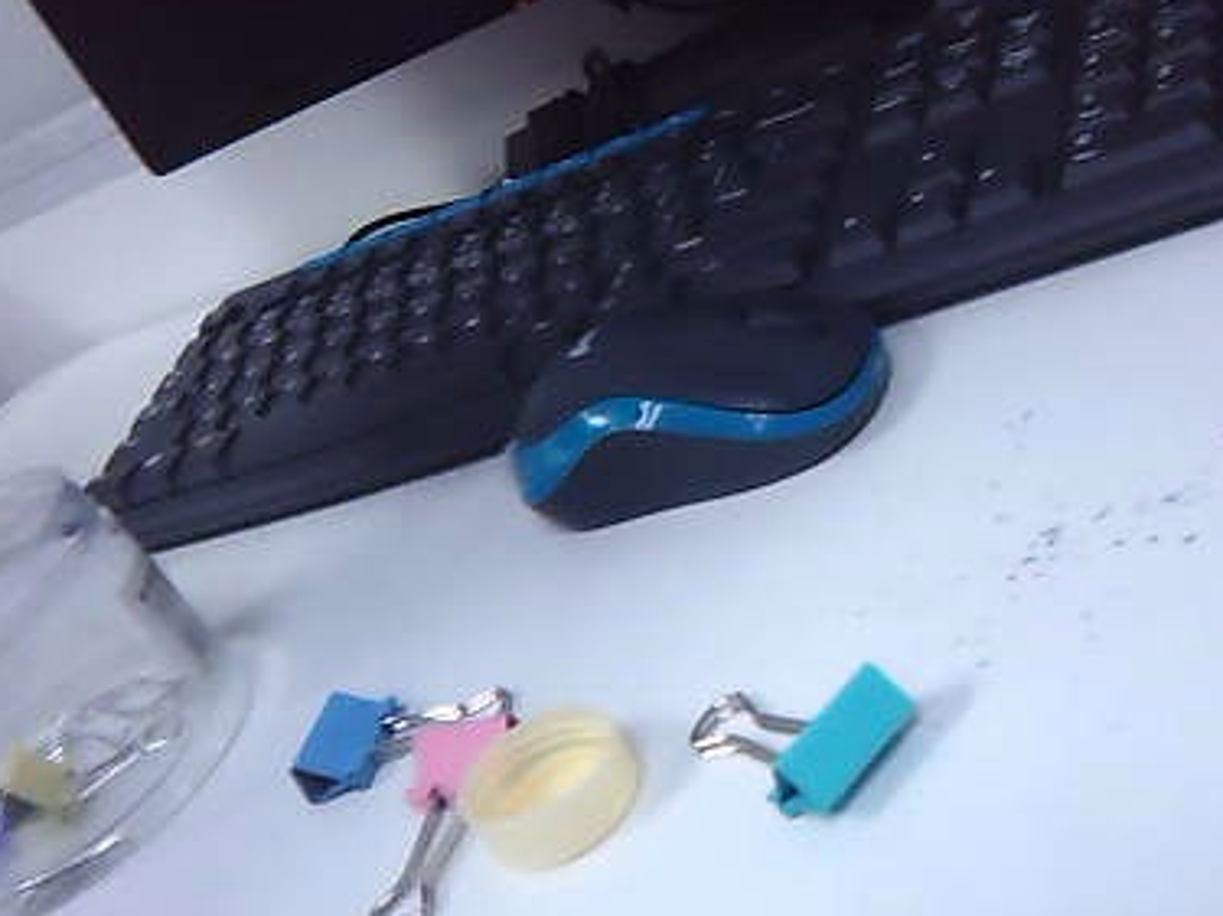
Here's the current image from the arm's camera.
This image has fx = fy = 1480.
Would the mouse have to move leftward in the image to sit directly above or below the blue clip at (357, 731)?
yes
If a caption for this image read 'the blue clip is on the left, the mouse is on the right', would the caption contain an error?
no
